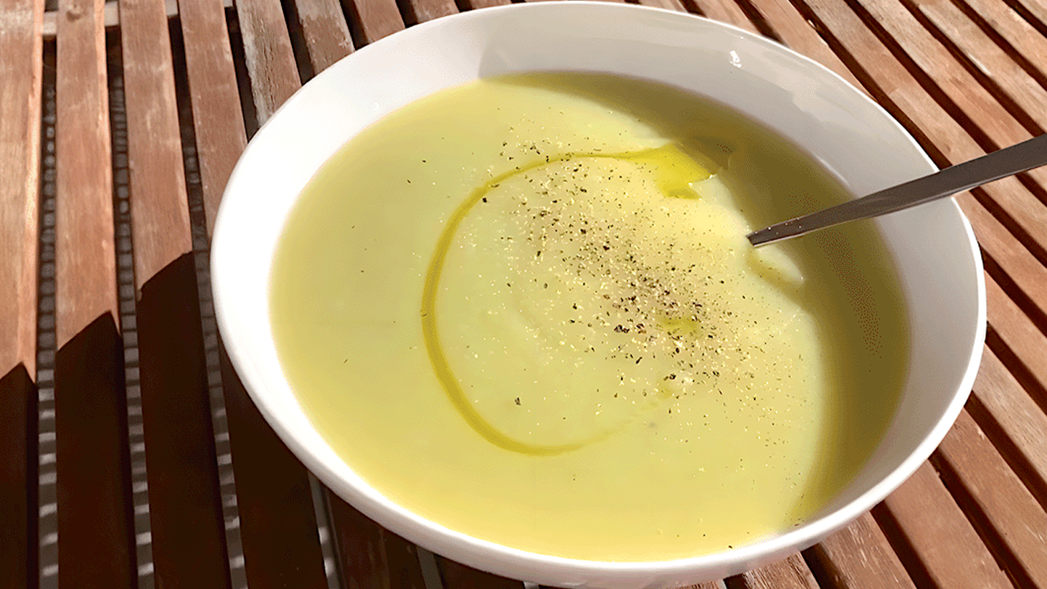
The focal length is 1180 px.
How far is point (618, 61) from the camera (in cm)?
34.4
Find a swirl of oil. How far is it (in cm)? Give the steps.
Location: (432, 309)
Endpoints: (467, 422), (532, 163)
Span in pixels = sqrt((532 - 467)^2 + (422 - 163)^2) = 267 px
True span: about 6.1 cm
Distance = focal length * true span / span in pixels = 1180 * 6.1 / 267 = 27.0 cm
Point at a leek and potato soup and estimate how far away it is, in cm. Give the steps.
Location: (584, 319)
Endpoints: (275, 256), (898, 382)
Span in pixels = sqrt((898 - 275)^2 + (382 - 256)^2) = 636 px
True span: about 15.2 cm
Distance = focal length * true span / span in pixels = 1180 * 15.2 / 636 = 28.2 cm
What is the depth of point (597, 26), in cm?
33.7
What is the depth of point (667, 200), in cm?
31.7
